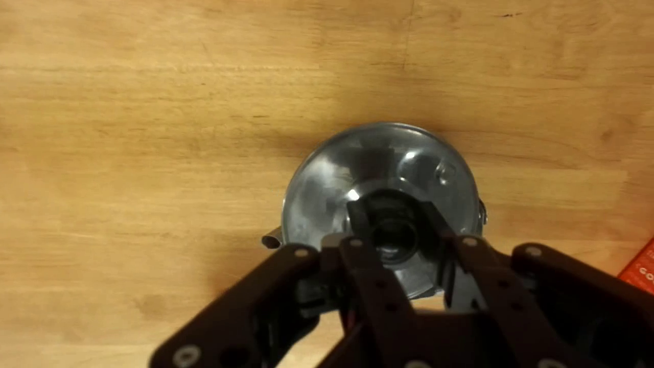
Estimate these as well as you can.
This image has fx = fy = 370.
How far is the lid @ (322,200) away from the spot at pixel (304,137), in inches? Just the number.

5.6

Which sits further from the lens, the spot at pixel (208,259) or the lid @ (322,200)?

spot at pixel (208,259)

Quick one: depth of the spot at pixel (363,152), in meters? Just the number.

0.165

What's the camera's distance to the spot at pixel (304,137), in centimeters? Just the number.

30.5

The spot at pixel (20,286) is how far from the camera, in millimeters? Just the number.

369

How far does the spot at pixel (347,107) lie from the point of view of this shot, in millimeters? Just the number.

295

